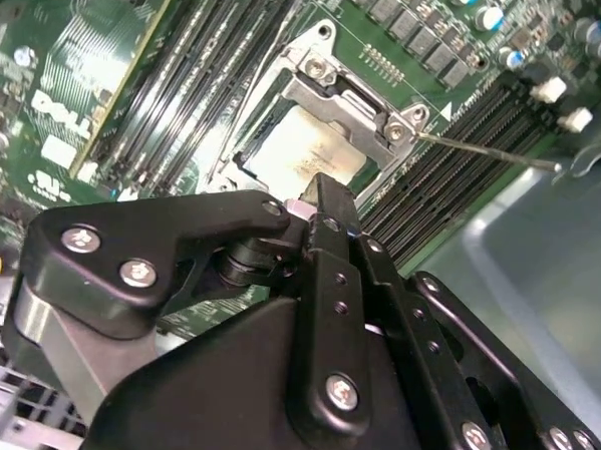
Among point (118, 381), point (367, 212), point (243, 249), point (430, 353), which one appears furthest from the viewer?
point (367, 212)

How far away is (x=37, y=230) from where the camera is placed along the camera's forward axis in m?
0.066

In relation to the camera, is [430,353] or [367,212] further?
[367,212]

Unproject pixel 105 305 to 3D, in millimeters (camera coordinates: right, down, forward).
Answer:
(-32, 13, 64)

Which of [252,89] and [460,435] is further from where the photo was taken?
[252,89]

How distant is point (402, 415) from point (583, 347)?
104 mm

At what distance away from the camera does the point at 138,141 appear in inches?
7.16

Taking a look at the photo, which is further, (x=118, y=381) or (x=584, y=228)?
(x=584, y=228)

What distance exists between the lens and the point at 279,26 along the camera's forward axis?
160 millimetres

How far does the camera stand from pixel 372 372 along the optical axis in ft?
0.263

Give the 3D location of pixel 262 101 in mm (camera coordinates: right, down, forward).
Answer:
(-17, -55, 175)

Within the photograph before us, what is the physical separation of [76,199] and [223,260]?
133 mm

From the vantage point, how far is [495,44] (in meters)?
0.167

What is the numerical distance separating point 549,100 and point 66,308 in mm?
183

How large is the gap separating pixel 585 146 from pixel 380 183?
0.304 ft

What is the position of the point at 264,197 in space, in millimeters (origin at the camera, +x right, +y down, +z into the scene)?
(-10, -8, 115)

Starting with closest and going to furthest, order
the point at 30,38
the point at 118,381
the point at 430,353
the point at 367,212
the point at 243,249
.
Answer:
the point at 118,381, the point at 430,353, the point at 243,249, the point at 30,38, the point at 367,212

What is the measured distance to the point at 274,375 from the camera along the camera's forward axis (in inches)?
2.71

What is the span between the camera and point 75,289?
6.4 cm

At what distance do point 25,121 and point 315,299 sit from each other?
6.75 inches

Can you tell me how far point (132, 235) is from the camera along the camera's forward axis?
77 mm

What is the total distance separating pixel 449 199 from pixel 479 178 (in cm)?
1.7

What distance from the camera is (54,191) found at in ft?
0.645
